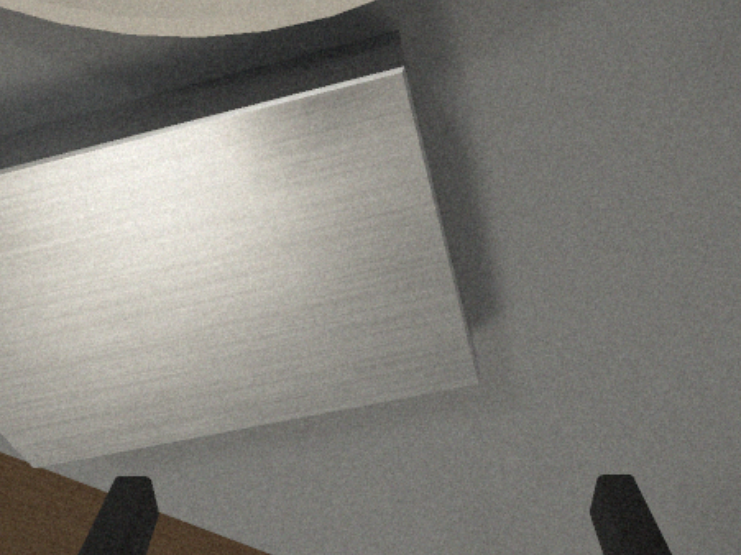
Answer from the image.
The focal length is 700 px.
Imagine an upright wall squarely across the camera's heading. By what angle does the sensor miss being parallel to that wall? ~50°
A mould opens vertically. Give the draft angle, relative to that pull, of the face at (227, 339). ~90°
